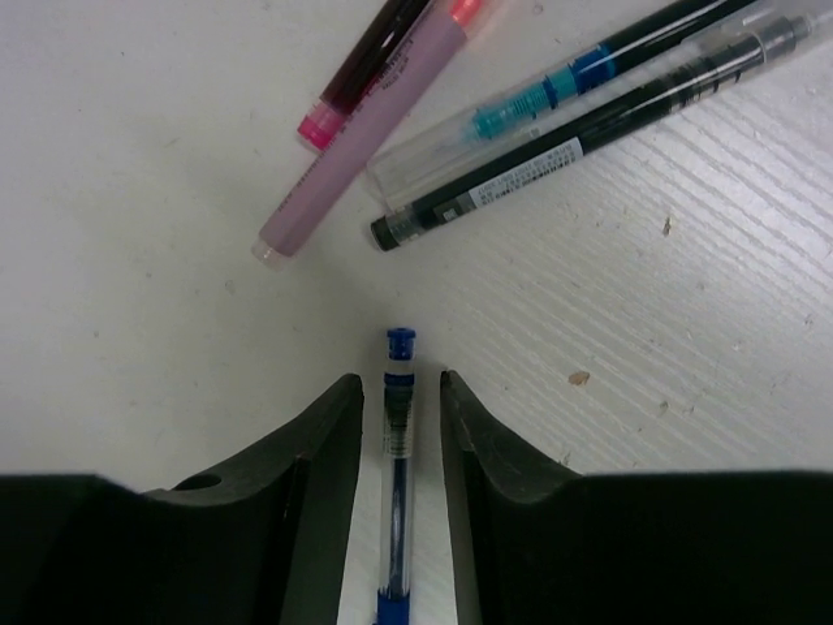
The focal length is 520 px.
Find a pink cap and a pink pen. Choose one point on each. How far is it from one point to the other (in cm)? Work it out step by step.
Pink cap: at (322, 124), depth ≈ 13.7 cm
Pink pen: at (452, 20), depth ≈ 12.8 cm
Gap in the image plane ≈ 4.1 cm
Depth gap = 13.7 - 12.8 = 0.9 cm
Straight-line distance = √(gap in the image plane² + depth gap²) = √(4.1² + 0.9²) = 4.2 cm
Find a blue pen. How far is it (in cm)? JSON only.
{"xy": [397, 474], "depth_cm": 15.2}
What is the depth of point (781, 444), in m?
0.138
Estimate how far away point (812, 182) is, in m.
0.126
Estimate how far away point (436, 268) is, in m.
0.144
